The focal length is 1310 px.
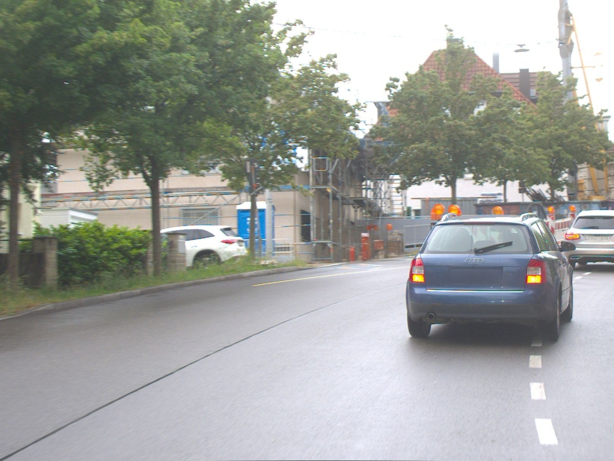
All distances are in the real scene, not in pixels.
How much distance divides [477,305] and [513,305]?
0.38 m

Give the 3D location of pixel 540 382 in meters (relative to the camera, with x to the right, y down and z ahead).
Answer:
(2.11, 1.36, 11.85)

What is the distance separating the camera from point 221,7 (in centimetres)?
2786

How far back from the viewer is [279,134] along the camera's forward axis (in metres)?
35.1

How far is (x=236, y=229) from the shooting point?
134 feet

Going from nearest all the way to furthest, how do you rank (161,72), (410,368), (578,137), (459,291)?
(410,368) < (459,291) < (161,72) < (578,137)

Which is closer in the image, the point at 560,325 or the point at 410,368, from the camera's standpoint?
the point at 410,368

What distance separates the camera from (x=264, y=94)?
28.6 meters

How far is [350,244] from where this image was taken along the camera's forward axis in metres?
51.4

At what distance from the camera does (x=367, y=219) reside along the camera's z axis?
57658 mm

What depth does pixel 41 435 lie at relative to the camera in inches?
358

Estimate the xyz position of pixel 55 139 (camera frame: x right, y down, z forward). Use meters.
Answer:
(-5.00, -1.80, 26.18)

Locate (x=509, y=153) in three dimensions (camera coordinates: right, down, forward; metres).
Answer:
(7.80, -2.95, 50.64)

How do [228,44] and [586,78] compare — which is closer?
[228,44]

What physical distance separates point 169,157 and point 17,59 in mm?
8087

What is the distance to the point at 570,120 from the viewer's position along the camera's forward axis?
62.2 metres

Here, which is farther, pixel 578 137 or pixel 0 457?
pixel 578 137

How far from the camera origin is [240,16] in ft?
97.3

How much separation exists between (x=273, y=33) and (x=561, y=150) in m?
29.6

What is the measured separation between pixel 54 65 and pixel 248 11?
1000cm

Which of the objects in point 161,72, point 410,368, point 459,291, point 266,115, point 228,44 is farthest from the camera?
point 266,115

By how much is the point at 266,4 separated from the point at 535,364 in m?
18.3

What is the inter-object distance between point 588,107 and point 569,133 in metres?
1.52
